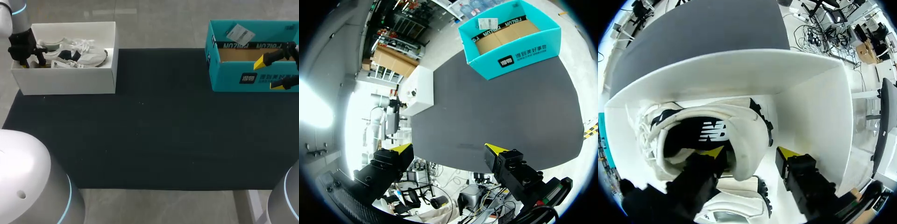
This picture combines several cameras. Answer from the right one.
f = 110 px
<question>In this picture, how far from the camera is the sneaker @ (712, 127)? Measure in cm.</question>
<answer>14.0 cm.</answer>
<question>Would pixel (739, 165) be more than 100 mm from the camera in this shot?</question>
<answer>No.</answer>
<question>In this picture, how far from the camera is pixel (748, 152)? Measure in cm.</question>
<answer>6.5 cm.</answer>
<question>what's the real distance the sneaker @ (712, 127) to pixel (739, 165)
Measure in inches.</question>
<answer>3.5 in.</answer>
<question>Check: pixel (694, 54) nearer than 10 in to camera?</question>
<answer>Yes.</answer>
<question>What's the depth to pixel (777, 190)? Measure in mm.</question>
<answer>178 mm.</answer>
